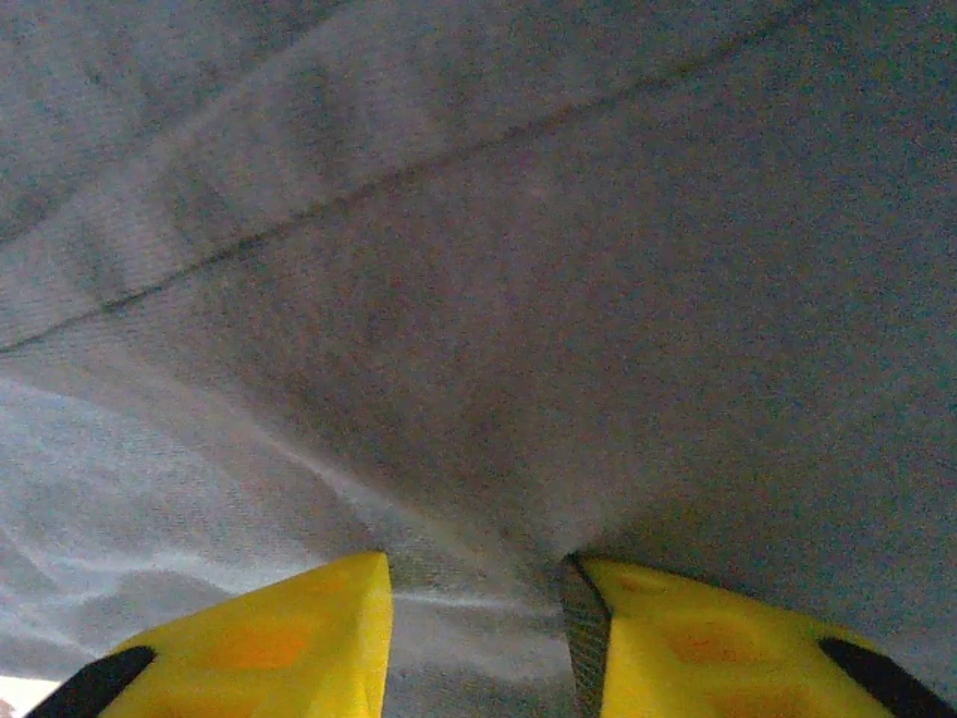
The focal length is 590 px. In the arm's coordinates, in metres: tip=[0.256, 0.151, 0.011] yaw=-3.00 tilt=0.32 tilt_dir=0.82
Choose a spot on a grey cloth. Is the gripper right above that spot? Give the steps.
Grey cloth: pixel (476, 290)
Going straight down, the gripper lands at: (483, 572)
Offset right in the picture ≈ -0.001 m
Offset up in the picture ≈ 0.053 m
Picture right, in the arm's axes = (cos(yaw), sin(yaw)) = (cos(-3.00), sin(-3.00)) = (-0.990, -0.141)
Picture up, in the arm's axes = (-sin(yaw), cos(yaw)) = (0.141, -0.990)
Move = offset right × picture right + offset up × picture up = -0.001 × (-0.990, -0.141) + 0.053 × (0.141, -0.990) = (0.008, -0.052) m
Target = tip + move = (0.256, 0.151) + (0.008, -0.052) = (0.264, 0.099) m
Length of the move = √(0.008² + (-0.052)²) = 0.053 m
Lined up (within 0.02 m)? 0.053 ≥ 0.02, so no
